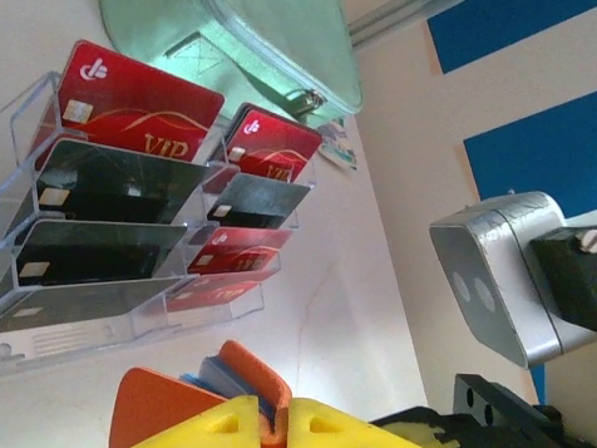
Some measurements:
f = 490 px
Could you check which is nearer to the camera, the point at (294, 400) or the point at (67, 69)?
the point at (294, 400)
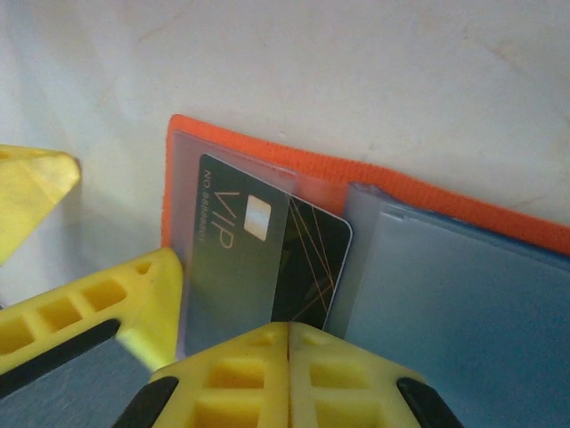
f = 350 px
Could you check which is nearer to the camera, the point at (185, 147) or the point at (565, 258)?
the point at (565, 258)
